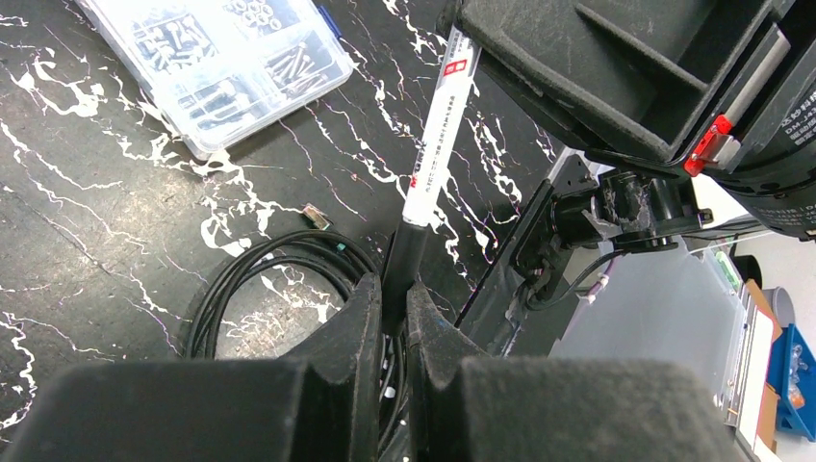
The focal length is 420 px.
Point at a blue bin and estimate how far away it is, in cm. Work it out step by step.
Position in the image: (794, 419)
Endpoints: (791, 324), (791, 433)
Apparent size = 433 − 324 = 109 px
Physical size ≈ 46.6 cm
Depth = focal length × physical size ÷ apparent size = 420 × 46.6 ÷ 109 = 179.6 cm
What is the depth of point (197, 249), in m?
0.28
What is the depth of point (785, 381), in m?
1.72
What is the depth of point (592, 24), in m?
0.12
